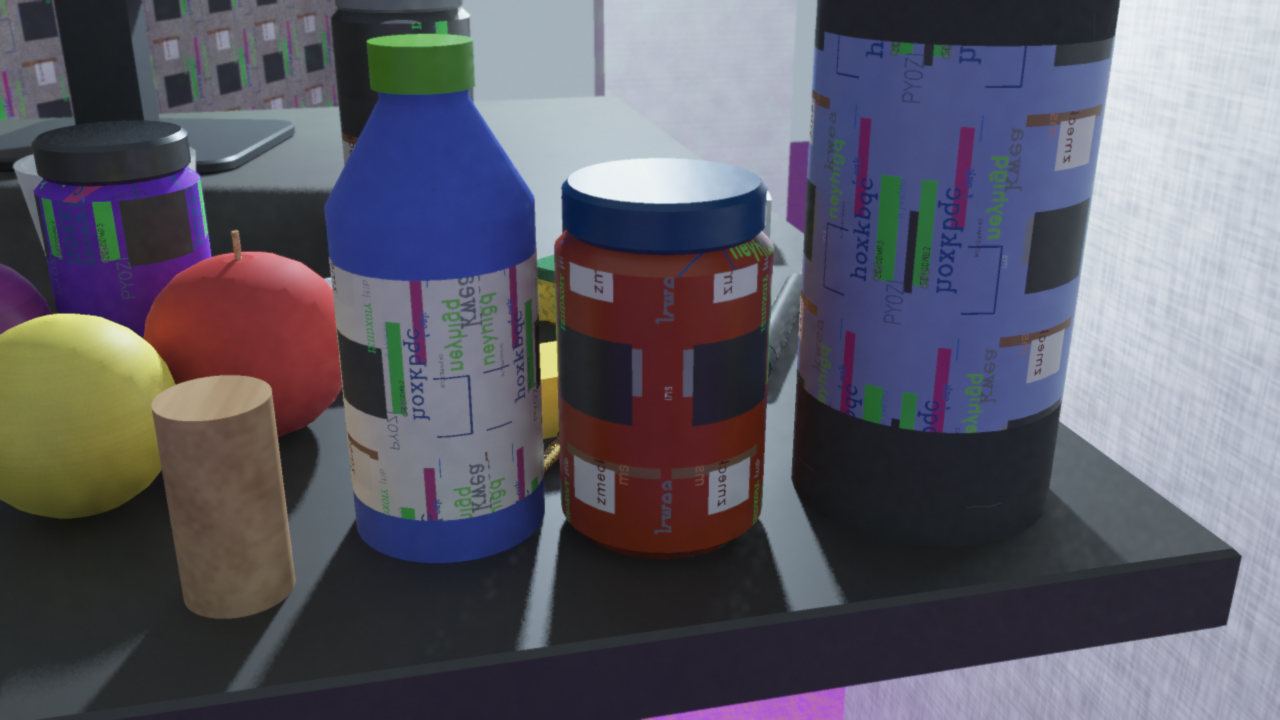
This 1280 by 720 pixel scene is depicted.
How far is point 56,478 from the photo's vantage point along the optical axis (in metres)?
0.361

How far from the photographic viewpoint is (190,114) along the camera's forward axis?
1.087m

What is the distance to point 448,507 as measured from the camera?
359 mm

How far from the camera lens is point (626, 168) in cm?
36.4

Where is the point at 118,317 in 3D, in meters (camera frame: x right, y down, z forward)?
(-0.202, -0.016, 0.456)

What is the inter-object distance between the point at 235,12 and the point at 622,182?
4197mm

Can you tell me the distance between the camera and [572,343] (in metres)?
0.350

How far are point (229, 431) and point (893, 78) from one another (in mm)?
207

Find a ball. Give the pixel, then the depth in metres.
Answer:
(77, 415), 0.358 metres

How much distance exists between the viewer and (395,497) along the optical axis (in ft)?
1.181

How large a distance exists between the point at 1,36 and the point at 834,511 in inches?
135.83

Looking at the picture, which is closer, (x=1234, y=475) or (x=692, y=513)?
(x=692, y=513)

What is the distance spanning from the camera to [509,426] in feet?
1.180

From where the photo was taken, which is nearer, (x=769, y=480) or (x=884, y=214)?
(x=884, y=214)

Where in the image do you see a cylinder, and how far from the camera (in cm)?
(225, 494), 32.4 cm

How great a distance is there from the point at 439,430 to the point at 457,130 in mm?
88

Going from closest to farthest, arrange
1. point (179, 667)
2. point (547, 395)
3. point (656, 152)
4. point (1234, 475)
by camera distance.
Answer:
1. point (179, 667)
2. point (547, 395)
3. point (1234, 475)
4. point (656, 152)

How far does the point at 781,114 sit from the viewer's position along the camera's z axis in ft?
9.285

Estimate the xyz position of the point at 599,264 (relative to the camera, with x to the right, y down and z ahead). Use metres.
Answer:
(-0.011, -0.027, 0.334)
